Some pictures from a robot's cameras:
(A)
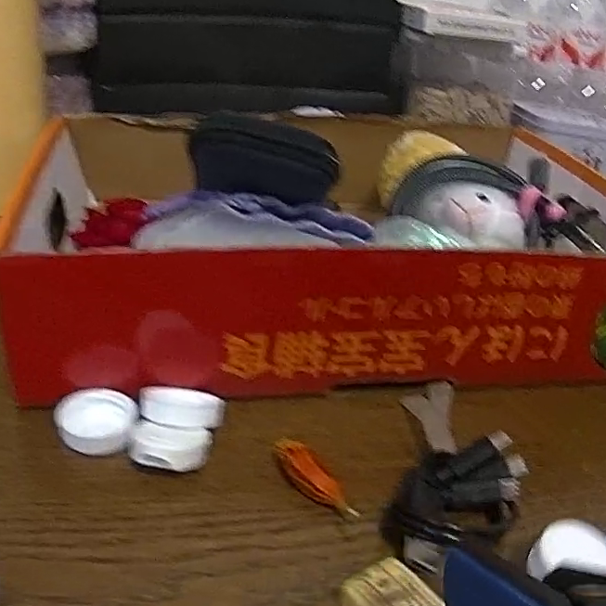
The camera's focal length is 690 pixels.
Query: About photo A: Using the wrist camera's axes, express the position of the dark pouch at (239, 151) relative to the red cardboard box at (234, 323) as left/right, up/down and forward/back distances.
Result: Right by 0.3 cm, up by 7.9 cm and forward by 3.2 cm.
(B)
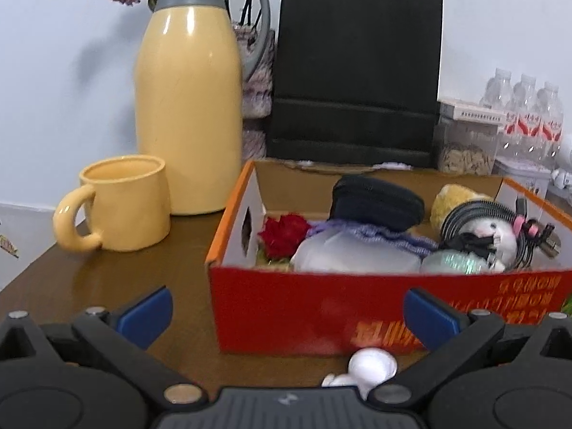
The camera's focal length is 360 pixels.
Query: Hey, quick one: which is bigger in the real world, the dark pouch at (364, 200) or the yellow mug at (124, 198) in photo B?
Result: The yellow mug.
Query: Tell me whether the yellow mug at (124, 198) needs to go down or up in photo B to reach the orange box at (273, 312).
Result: Down.
